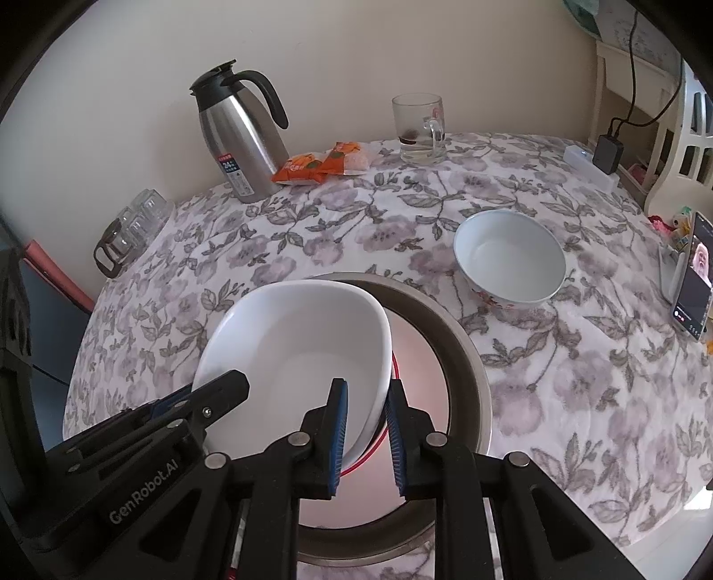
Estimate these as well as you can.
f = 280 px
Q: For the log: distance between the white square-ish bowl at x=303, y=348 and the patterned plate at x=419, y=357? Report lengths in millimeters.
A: 81 millimeters
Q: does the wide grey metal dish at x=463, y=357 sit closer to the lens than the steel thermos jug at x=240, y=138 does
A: yes
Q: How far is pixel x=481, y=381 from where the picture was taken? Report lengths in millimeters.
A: 169 millimeters
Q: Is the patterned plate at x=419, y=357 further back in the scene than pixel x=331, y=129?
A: no
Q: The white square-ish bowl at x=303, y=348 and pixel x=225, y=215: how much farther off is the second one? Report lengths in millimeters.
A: 288 millimeters
